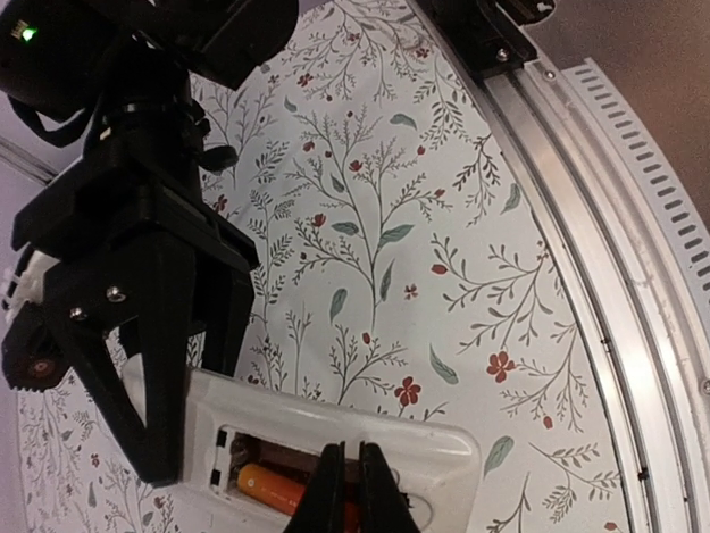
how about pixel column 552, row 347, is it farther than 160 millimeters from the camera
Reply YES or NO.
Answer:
YES
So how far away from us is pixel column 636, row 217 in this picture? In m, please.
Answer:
0.226 meters
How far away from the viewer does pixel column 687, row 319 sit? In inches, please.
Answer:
7.6 inches
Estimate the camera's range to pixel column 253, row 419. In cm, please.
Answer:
10.5 centimeters
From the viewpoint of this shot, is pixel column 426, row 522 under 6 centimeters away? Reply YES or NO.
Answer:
NO
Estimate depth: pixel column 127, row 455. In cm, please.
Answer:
10.5 centimeters
